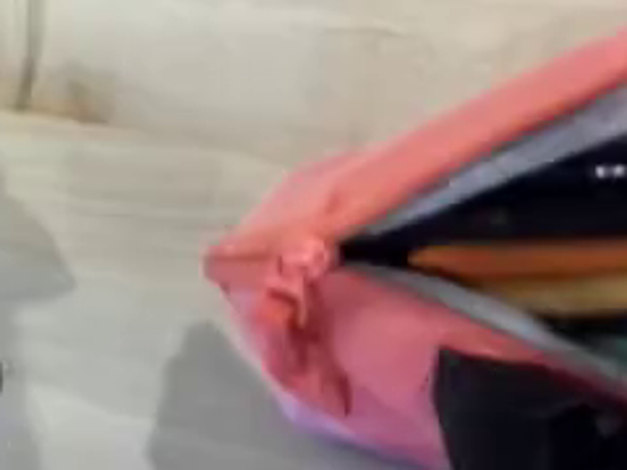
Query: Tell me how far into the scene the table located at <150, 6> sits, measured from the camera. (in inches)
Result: 12.7 in.
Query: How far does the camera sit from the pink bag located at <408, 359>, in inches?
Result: 8.6 in.
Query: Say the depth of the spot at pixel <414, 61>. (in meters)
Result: 0.298 m.
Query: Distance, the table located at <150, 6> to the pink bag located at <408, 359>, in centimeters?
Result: 16.5 cm.
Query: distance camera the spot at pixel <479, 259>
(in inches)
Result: 9.8 in.
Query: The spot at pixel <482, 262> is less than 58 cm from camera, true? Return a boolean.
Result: True
